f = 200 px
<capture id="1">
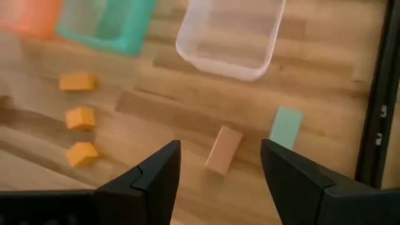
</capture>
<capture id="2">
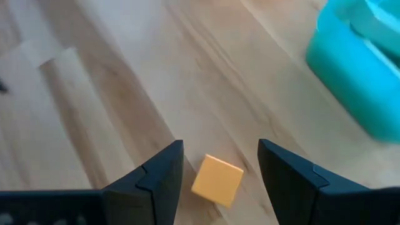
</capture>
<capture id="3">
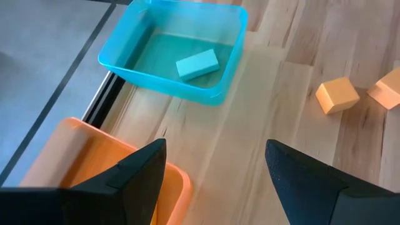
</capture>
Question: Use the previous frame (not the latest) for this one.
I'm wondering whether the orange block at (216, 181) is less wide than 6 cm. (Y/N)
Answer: Y

